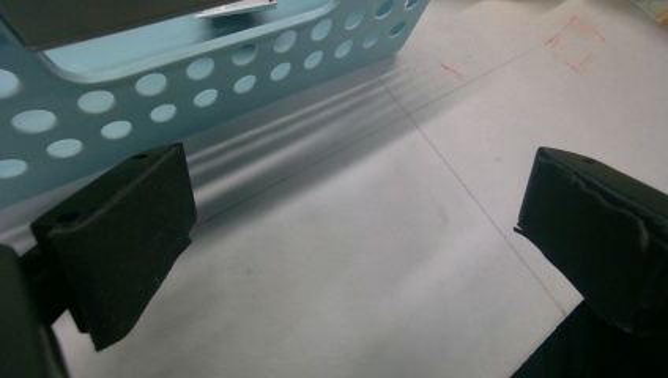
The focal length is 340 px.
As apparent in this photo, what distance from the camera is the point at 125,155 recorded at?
12.2 centimetres

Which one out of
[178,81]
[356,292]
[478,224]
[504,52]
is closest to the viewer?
[178,81]

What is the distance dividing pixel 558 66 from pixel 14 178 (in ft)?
0.851

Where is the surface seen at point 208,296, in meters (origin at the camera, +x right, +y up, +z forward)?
(-0.043, -0.037, 0.117)

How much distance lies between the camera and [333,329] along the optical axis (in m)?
0.120

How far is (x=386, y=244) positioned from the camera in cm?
13.7

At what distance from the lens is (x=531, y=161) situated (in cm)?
16.8

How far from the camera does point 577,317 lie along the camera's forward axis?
0.454 feet

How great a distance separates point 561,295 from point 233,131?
0.154 meters

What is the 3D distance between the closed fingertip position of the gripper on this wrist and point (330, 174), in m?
0.037

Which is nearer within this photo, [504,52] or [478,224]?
[478,224]

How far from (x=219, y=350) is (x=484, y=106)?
0.536 feet

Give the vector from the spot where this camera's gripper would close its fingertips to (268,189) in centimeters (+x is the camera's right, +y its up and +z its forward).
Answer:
(-3.1, -0.5, 2.9)

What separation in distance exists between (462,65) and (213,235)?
0.154 metres

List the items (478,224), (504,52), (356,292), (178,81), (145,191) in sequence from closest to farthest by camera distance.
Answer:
(145,191)
(178,81)
(356,292)
(478,224)
(504,52)

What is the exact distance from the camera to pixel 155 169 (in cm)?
7.3

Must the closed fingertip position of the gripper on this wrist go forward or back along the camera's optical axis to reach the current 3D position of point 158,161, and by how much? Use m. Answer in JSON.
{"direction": "back", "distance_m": 0.033}

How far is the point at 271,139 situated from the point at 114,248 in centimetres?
9.1

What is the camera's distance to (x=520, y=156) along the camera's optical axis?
0.168 m

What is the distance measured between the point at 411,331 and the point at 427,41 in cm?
14.9

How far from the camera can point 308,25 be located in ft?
0.382

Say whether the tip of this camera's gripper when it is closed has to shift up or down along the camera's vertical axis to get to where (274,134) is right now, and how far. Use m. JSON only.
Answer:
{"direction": "up", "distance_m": 0.019}

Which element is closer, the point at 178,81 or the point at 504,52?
the point at 178,81

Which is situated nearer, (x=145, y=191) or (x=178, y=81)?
(x=145, y=191)

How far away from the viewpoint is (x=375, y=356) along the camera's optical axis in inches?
4.71

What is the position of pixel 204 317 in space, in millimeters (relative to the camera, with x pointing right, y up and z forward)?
(-44, -43, 114)

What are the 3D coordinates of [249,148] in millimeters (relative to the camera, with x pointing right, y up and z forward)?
(-35, 17, 142)
